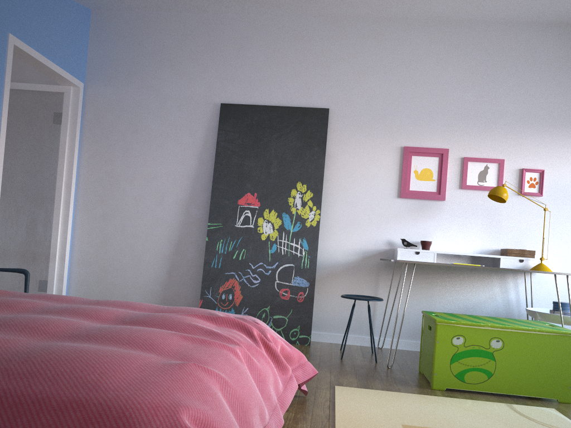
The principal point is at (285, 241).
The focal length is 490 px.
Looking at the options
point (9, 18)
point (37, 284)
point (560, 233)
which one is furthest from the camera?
point (37, 284)

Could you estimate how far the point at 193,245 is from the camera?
14.4 ft

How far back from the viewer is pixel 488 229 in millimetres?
4135

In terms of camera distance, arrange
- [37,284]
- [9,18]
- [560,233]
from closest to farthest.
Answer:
[9,18] → [560,233] → [37,284]

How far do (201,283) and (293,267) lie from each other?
86 cm

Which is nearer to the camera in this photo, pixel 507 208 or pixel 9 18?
pixel 9 18

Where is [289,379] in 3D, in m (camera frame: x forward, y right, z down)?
(2.03, 0.01, 0.57)

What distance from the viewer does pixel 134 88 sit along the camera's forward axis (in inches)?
176

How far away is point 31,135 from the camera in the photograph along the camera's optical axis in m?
4.42

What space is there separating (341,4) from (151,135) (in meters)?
1.96

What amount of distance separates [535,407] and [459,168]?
212 cm

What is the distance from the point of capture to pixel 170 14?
4.46m

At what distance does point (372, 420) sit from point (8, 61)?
3.36 m

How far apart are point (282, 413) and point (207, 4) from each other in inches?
138

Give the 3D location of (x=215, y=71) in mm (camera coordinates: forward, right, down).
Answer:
(4403, -624, -1518)

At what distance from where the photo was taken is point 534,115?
412cm

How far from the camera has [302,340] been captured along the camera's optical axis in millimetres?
4037

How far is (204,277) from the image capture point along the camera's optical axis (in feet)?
13.7

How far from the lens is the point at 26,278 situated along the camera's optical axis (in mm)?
3203

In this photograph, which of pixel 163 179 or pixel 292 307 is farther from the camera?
pixel 163 179

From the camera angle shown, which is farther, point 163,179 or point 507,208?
point 163,179

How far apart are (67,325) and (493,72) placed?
3952 mm

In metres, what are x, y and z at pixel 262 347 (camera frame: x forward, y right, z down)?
(1.91, -0.09, 0.41)
